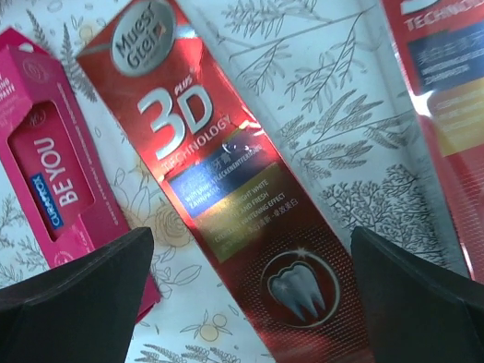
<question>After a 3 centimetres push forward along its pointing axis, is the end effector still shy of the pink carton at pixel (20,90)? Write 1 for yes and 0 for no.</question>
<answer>1</answer>
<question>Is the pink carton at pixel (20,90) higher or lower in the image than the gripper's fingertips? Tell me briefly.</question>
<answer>In the image, the pink carton at pixel (20,90) appears higher than the gripper's fingertips.</answer>
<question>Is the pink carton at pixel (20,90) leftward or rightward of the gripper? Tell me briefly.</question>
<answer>It's left for the pink carton at pixel (20,90).</answer>
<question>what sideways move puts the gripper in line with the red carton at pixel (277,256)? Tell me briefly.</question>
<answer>For the red carton at pixel (277,256): 1.1 centimetres right.</answer>
